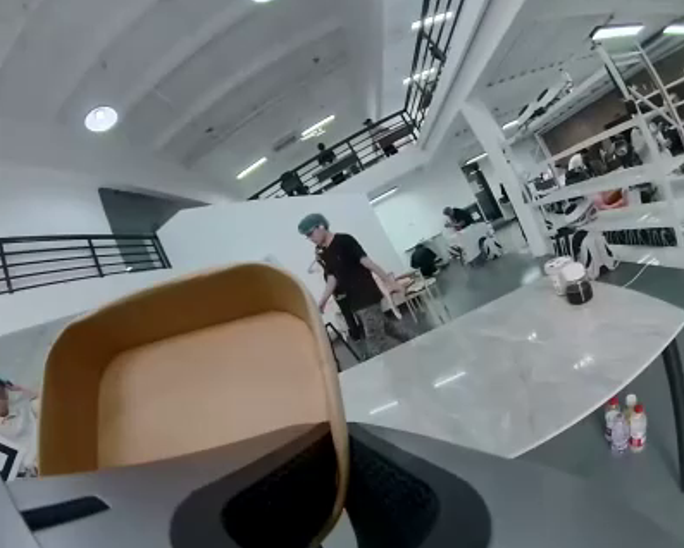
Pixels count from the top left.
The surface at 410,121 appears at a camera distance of 199.5 inches.
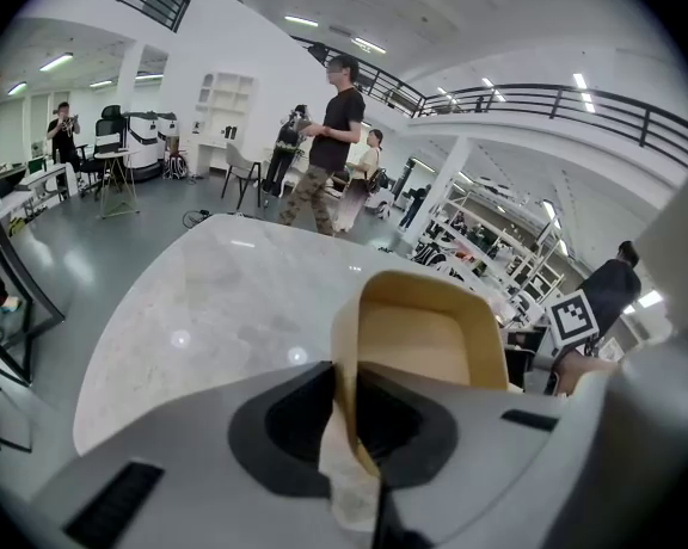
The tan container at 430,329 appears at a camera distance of 6.3 inches.
